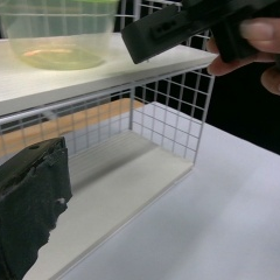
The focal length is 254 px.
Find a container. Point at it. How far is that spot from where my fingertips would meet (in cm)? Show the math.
Where the fingertips would meet: at (188, 157), depth ~ 11.4 cm
Container: at (56, 35), depth ~ 18.6 cm
Forward = object depth - fingertip depth = 18.6 - 11.4 = 7.2 cm
Right of the fingertips ~ -9.1 cm
Down from the fingertips ~ -8.5 cm
Straight-line distance = sqrt(forward**2 + right**2 + down**2) = sqrt(7.2**2 + (-9.1)**2 + (-8.5)**2) = 14.4 cm
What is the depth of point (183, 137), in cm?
52.3
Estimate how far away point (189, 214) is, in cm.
35.6
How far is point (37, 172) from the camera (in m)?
0.065
